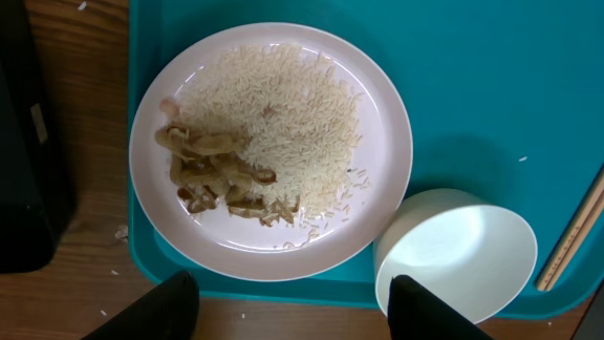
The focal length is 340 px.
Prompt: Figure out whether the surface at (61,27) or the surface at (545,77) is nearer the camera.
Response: the surface at (61,27)

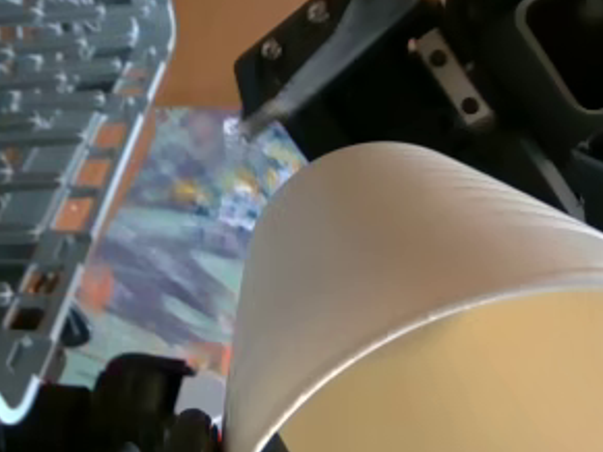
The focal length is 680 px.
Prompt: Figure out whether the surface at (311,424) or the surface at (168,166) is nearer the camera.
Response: the surface at (311,424)

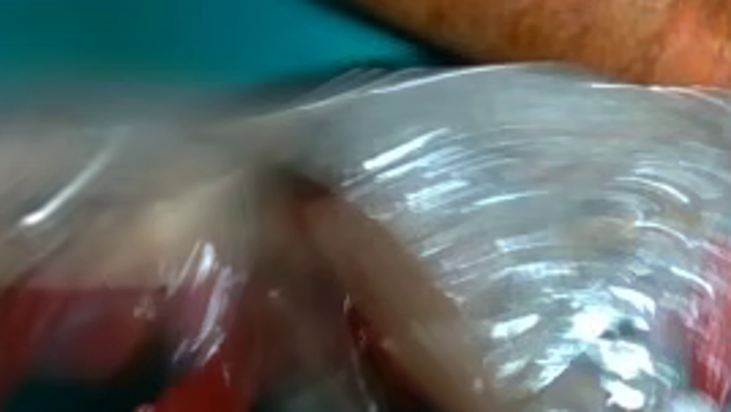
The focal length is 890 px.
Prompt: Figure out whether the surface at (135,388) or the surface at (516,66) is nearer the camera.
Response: the surface at (516,66)

